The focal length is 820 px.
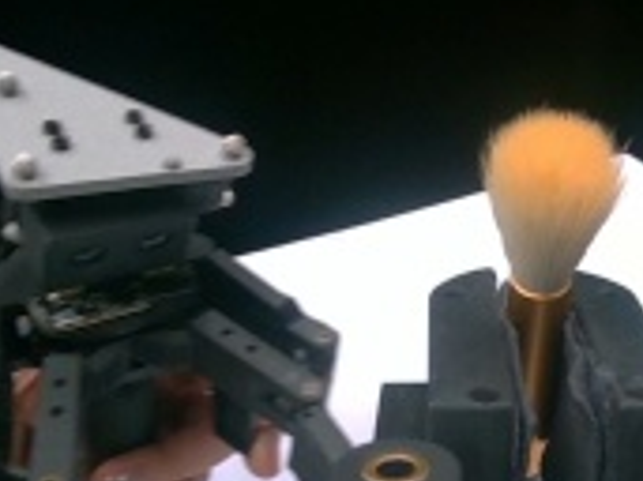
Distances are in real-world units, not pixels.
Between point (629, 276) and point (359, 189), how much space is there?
65.6cm

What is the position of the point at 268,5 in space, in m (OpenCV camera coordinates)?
(-0.057, -0.274, 0.996)

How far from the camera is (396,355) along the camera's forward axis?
0.47 m

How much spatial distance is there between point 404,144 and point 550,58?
0.872 ft

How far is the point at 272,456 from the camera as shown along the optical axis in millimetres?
287

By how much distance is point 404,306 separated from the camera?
50.8 centimetres

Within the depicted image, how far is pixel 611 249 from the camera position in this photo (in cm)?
52.8

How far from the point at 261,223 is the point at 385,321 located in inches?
23.96

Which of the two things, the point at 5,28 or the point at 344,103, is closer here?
the point at 5,28

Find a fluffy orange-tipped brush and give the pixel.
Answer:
(547, 204)

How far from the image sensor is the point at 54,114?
247mm

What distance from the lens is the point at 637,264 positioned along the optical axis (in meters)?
0.51

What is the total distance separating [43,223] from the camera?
9.69 inches

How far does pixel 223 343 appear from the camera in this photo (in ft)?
0.83

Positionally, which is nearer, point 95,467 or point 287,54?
point 95,467

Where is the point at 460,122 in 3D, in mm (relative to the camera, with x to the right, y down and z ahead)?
(200, -168, 1160)

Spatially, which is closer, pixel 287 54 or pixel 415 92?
pixel 287 54

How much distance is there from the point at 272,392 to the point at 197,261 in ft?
0.19
